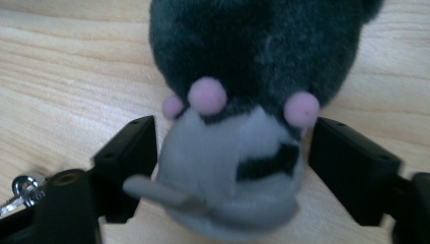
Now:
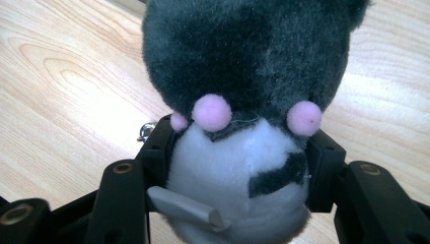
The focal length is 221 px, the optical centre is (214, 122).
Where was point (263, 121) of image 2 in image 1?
moved
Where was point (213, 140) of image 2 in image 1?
moved
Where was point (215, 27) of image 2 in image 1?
moved
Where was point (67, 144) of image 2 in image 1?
out of view
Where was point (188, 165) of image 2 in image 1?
moved
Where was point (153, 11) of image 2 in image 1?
moved
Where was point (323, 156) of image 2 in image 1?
on the gripper
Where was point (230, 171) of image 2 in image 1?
moved
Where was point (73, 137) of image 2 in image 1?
out of view
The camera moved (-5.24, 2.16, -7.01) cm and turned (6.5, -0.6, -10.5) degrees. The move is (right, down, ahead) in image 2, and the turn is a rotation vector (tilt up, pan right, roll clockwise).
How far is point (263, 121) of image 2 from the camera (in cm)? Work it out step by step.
In image 1: it moved, so can't triangulate
Estimated depth ≈ 7.1 cm
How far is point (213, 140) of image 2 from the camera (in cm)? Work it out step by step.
In image 1: it moved, so can't triangulate
Estimated depth ≈ 7.2 cm
